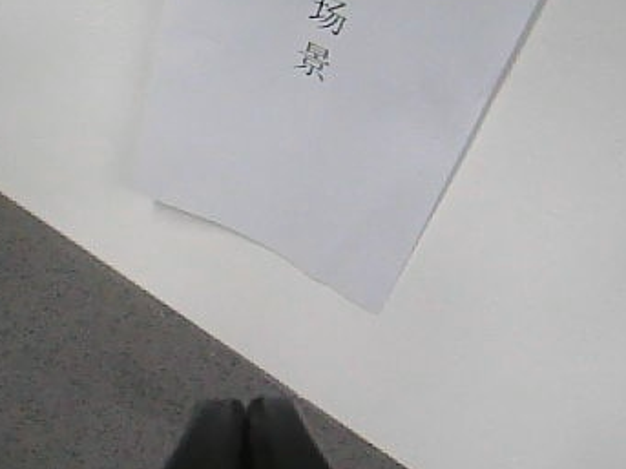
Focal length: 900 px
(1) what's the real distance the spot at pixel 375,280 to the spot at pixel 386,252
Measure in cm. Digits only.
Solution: 2.6
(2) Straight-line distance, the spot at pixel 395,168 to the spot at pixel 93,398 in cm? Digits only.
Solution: 28.1
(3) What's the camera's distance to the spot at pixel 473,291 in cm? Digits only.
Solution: 59.1
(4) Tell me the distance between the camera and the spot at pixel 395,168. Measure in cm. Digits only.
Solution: 57.6
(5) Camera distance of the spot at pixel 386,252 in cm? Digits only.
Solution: 61.1
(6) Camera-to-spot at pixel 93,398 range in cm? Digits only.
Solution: 66.0
